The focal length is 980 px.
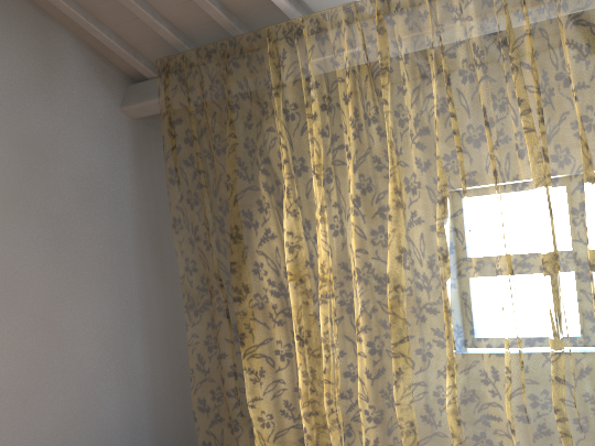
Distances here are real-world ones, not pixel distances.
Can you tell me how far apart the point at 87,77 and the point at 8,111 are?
68 cm

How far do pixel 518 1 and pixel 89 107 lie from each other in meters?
7.94

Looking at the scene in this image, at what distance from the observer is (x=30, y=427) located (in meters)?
5.52

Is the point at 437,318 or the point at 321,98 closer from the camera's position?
the point at 437,318

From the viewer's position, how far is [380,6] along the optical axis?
1394cm

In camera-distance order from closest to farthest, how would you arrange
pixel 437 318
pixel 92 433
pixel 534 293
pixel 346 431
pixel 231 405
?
pixel 92 433, pixel 534 293, pixel 437 318, pixel 346 431, pixel 231 405

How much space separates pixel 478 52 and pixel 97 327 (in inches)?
333

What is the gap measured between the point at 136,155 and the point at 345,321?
887 cm

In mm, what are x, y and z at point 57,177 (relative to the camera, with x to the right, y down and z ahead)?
(-1455, -274, 5851)

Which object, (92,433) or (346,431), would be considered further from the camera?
(346,431)

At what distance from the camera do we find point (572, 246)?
1252cm

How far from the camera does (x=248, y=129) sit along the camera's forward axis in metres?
15.8

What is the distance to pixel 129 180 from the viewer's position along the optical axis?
249 inches

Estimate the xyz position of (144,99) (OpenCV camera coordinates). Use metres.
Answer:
(-0.97, -0.79, 6.18)

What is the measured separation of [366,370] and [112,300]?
23.5ft

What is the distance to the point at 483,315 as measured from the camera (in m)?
13.0

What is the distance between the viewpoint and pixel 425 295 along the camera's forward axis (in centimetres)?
1376

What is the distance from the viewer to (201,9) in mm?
5578

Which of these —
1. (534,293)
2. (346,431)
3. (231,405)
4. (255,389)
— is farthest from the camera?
(255,389)

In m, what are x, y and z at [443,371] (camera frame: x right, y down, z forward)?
(1.99, 2.04, 13.57)

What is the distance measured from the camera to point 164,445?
6347 millimetres

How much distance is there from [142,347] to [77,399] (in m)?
0.62

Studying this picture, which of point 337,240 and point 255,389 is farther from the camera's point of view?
point 255,389
